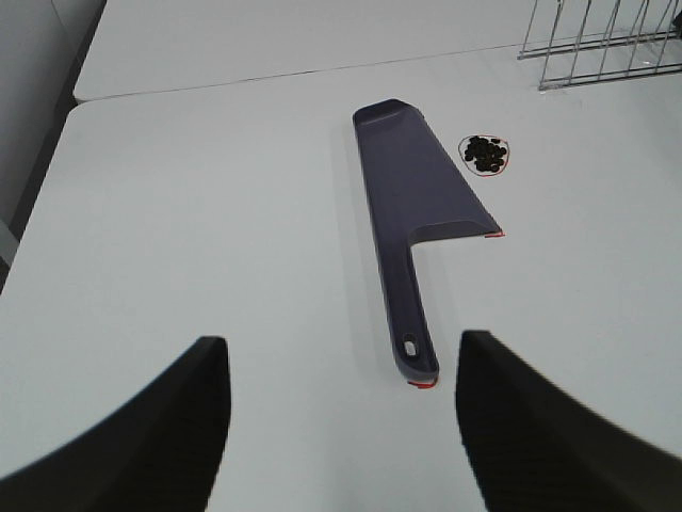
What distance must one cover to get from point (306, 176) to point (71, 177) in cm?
24.9

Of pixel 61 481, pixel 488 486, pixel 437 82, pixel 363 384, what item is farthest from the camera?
pixel 437 82

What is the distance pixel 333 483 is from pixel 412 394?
0.081m

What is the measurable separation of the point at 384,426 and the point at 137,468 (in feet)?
1.029

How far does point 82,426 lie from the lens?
14.91 inches

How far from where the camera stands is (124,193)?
53.7cm

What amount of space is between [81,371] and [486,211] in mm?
368

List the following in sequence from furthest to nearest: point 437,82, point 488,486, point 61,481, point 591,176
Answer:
point 437,82 → point 591,176 → point 488,486 → point 61,481

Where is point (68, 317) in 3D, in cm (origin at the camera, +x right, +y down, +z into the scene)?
(-22.5, 7.0, 44.2)

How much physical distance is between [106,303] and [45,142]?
320 millimetres

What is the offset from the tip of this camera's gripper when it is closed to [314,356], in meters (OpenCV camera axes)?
(-0.018, 0.063, 0.280)

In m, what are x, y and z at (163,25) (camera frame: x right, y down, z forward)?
(-0.252, -0.298, 0.763)

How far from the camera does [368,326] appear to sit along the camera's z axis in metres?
0.415

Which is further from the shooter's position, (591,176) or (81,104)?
(81,104)

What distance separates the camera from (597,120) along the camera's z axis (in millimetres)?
567

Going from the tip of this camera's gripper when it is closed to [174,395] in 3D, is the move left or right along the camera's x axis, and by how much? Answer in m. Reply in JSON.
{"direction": "left", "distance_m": 0.028}

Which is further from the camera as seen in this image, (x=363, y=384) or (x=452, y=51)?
(x=452, y=51)

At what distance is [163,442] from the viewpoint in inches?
3.13

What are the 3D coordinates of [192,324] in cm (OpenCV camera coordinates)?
(-11.9, 7.5, 42.8)

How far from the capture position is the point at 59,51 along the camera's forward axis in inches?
28.50

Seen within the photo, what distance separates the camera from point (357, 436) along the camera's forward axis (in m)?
0.358

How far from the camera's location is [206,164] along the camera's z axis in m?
0.558

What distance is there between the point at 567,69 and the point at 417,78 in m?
0.177

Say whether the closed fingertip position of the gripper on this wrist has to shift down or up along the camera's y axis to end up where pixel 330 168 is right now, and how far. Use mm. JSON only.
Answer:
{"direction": "up", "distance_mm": 99}

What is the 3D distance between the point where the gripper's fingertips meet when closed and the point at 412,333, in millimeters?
291

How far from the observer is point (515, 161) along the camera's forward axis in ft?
1.748
